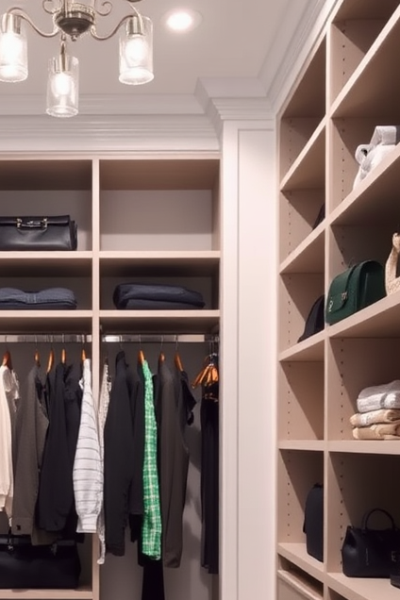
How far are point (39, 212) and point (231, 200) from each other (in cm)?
89

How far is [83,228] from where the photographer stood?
3483mm

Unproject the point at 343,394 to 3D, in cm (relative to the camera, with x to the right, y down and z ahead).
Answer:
(37, 25, 213)

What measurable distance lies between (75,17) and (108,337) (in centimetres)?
153

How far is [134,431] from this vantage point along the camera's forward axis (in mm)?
2886

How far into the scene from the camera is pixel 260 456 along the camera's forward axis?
287cm

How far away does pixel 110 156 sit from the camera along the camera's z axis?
314 centimetres

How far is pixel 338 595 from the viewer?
2.07 m

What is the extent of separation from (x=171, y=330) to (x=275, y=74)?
0.98 metres

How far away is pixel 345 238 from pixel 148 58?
773mm

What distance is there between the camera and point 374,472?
7.17ft

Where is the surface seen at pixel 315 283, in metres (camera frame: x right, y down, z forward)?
(0.40, -0.05, 2.94)

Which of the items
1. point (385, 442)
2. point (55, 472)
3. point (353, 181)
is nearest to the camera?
point (385, 442)

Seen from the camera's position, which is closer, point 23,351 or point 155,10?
point 155,10

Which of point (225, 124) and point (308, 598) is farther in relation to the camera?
point (225, 124)

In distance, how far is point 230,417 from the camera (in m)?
2.88

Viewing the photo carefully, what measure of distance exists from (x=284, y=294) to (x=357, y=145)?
29.0 inches

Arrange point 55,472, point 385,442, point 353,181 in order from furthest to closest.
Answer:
1. point 55,472
2. point 353,181
3. point 385,442

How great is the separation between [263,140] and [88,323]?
93 centimetres

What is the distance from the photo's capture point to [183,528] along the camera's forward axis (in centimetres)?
312

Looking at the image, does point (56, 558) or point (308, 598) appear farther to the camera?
point (56, 558)

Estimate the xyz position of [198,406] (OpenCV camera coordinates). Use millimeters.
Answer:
(-5, 436, 3257)

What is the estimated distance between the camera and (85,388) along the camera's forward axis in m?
2.88
